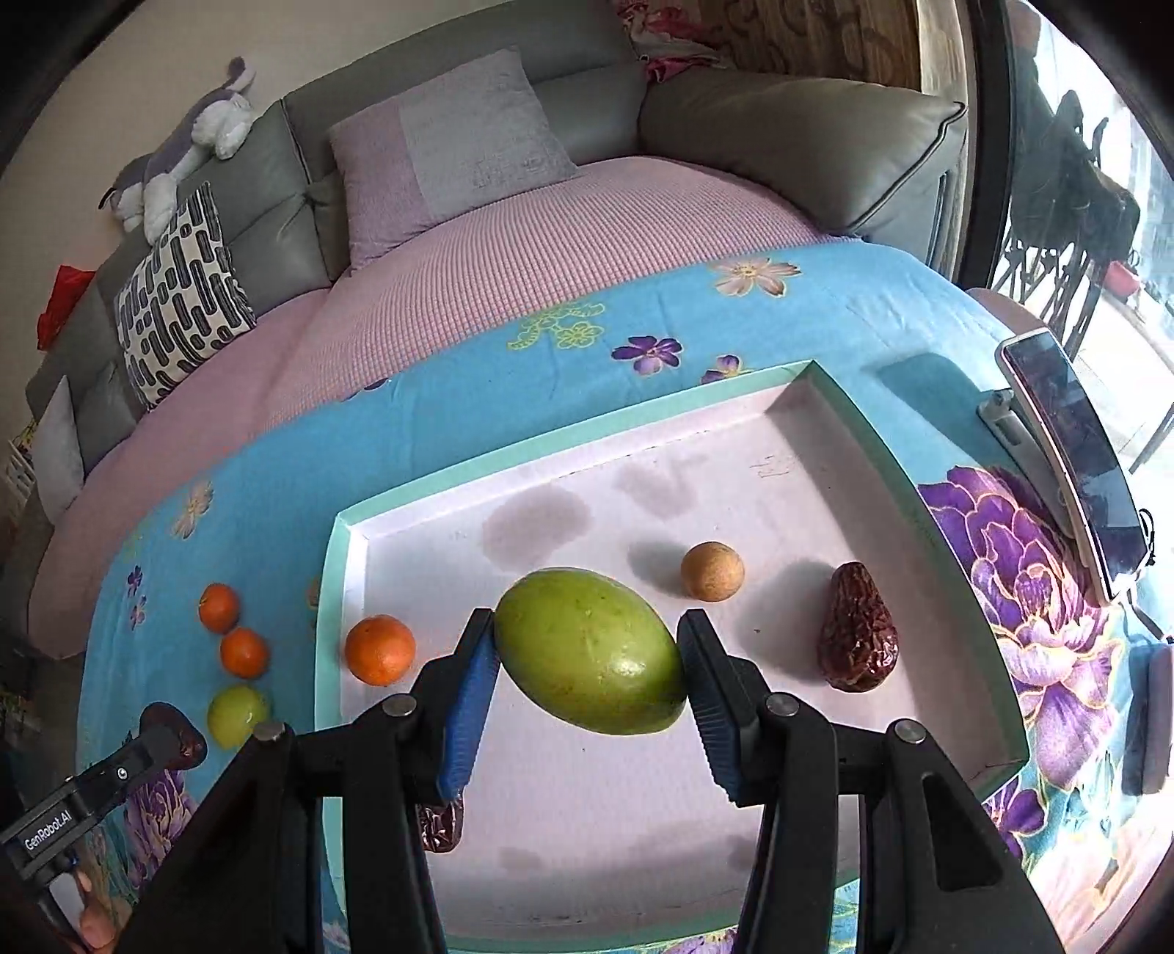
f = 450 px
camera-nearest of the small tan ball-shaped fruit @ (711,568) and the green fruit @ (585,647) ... The green fruit.
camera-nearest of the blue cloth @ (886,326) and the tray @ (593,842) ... The tray.
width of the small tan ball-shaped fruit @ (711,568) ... 26 millimetres.
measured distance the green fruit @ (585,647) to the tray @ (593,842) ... 116 millimetres.
